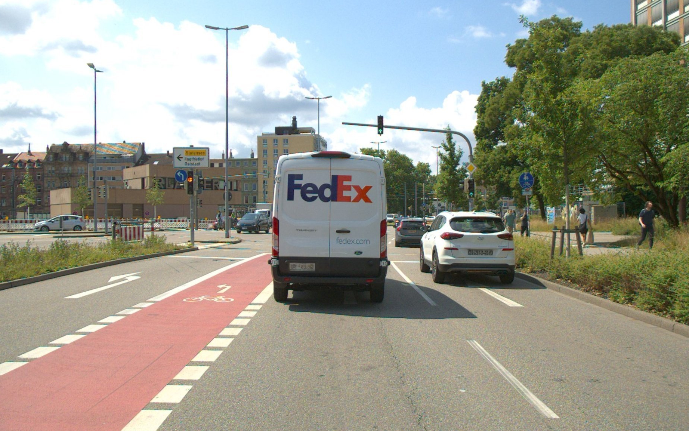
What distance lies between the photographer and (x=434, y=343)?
7.37 metres

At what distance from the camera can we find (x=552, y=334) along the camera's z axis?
8.02 m

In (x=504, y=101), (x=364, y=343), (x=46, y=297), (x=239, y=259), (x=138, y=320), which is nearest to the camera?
(x=364, y=343)

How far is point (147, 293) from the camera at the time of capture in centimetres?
1159

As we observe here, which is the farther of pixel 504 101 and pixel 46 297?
pixel 504 101

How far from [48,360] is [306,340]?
9.43 feet

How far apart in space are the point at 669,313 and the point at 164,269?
12318 millimetres

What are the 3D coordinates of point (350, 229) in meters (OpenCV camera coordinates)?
(0.10, 0.21, 9.80)

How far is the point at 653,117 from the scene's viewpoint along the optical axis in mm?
29234

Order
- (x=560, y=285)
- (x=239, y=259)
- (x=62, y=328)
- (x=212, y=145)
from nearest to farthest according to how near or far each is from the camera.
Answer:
1. (x=62, y=328)
2. (x=560, y=285)
3. (x=239, y=259)
4. (x=212, y=145)

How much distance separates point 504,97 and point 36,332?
58.0 meters

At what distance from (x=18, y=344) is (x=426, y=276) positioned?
10334 millimetres

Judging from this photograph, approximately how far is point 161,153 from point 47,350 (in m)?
23.0

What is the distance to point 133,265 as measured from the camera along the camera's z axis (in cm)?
1731

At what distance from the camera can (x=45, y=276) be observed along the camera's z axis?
43.3 feet

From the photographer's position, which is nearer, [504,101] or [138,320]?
[138,320]

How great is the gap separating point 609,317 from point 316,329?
4.71 metres

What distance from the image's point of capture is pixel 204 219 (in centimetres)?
6470

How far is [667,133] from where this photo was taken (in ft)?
82.4

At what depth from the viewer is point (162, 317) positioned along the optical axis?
8965mm

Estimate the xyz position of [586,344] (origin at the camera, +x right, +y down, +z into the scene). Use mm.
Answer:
(2957, 1509, 7383)

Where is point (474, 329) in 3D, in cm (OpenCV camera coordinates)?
(182, 152, 844)
